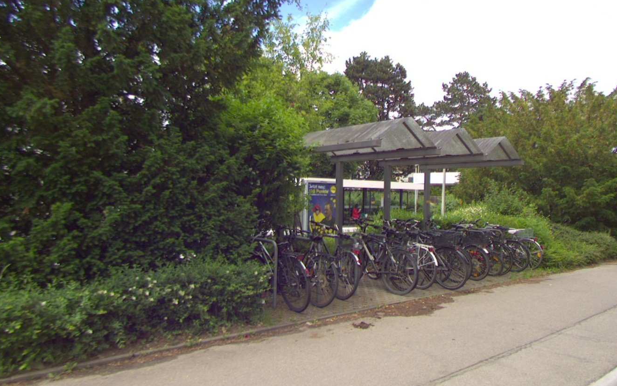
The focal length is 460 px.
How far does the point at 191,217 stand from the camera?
5743 millimetres

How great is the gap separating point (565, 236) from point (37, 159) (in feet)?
42.4

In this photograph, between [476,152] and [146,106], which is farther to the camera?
[476,152]

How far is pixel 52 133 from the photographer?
4325 mm

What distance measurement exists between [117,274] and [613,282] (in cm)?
900

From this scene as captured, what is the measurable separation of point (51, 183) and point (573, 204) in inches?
564

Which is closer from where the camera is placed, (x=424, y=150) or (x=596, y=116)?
(x=424, y=150)

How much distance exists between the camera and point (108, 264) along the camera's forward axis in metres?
4.66

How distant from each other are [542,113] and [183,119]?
1357 centimetres

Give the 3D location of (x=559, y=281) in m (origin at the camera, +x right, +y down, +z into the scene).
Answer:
(4.87, 1.65, 9.09)

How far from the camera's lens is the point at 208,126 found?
6.24 m

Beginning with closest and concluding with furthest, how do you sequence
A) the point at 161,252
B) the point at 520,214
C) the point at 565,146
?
the point at 161,252 < the point at 520,214 < the point at 565,146

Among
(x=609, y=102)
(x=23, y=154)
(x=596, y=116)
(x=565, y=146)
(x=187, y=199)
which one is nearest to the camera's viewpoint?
(x=23, y=154)

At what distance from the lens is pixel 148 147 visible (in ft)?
15.6

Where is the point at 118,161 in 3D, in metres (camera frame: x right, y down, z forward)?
(-1.96, -0.31, 4.73)

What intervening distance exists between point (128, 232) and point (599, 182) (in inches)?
515

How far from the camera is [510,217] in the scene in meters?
12.0

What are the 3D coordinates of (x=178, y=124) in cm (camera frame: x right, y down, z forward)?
(-169, -85, 595)

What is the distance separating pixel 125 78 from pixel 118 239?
1556 millimetres

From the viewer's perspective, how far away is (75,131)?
168 inches

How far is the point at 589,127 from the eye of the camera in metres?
13.9

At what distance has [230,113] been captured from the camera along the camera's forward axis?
24.2ft

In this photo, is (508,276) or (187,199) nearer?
(187,199)
